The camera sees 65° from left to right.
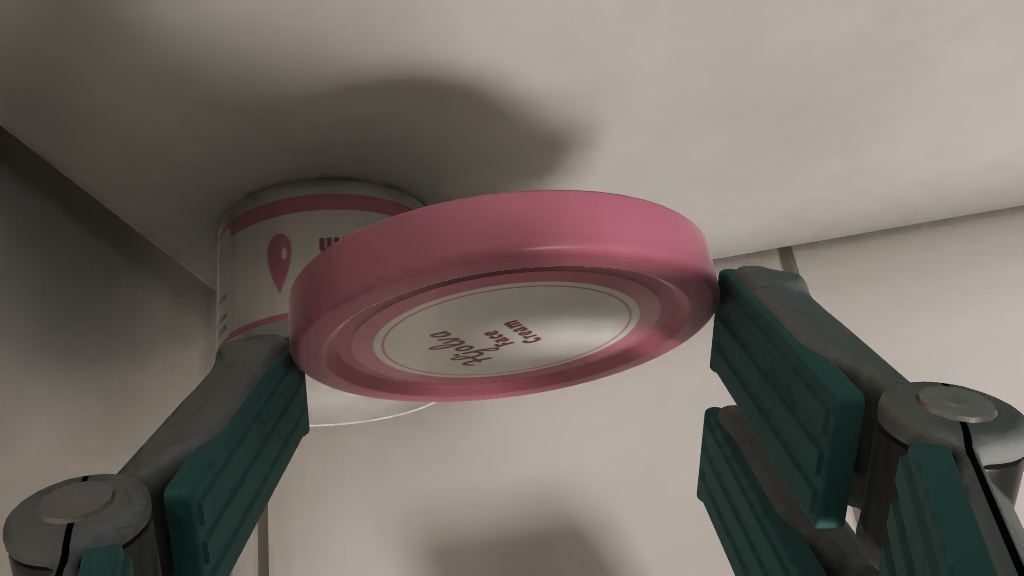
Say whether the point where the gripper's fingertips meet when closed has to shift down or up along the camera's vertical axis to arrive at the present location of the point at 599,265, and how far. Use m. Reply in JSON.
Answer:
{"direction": "up", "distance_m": 0.025}

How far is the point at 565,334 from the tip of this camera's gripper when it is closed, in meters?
0.019

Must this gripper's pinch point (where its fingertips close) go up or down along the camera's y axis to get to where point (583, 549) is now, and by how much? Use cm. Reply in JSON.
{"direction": "down", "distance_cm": 6.4}

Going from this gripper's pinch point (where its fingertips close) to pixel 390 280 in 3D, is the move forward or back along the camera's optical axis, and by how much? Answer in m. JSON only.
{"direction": "back", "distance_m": 0.024}

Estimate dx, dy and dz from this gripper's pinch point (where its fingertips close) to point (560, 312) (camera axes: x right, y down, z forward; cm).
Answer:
(0.8, -1.8, -0.2)

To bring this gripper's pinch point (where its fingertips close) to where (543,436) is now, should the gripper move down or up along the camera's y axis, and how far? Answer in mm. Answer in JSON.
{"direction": "down", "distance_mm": 30}

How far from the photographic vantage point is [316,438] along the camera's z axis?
0.291 m

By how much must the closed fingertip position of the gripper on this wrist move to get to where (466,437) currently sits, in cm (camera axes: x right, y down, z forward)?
(-1.5, 3.1, 15.6)

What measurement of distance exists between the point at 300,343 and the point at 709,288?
0.204 ft

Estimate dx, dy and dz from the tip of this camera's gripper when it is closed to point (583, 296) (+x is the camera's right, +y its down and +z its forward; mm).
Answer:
(12, -21, -7)

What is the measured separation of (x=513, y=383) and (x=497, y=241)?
0.208ft

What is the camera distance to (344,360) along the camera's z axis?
13.6 cm

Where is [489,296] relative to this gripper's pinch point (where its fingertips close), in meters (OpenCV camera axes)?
(-0.002, -0.021, -0.012)

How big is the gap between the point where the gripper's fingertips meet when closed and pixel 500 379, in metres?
0.029

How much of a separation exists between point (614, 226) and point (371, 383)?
61mm

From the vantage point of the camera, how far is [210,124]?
0.594 ft

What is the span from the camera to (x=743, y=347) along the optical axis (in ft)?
0.403

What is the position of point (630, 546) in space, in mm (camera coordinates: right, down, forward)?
(39, 85, 264)

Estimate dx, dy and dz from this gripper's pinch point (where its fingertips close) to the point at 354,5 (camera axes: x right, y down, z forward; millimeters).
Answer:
(-29, -76, 25)

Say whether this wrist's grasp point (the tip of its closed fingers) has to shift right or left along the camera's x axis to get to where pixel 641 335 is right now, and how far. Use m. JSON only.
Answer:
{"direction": "right", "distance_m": 0.024}
